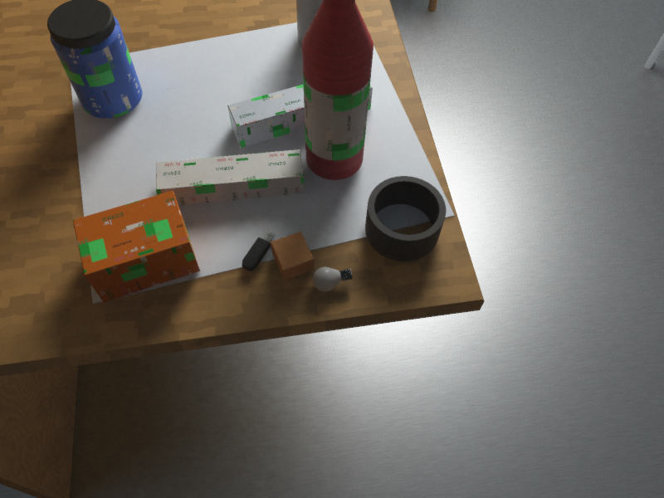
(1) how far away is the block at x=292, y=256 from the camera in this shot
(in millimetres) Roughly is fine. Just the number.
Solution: 685
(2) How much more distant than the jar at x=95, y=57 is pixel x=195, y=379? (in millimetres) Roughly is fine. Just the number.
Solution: 677
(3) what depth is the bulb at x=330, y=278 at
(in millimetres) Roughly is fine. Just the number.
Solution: 672
